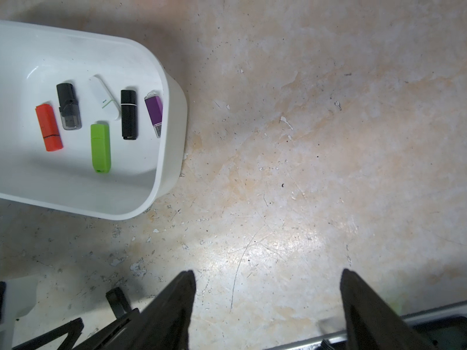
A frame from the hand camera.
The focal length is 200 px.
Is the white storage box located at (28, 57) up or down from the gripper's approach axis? up
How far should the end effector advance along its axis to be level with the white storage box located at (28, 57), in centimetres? 21.0
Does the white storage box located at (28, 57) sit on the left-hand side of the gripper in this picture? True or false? True
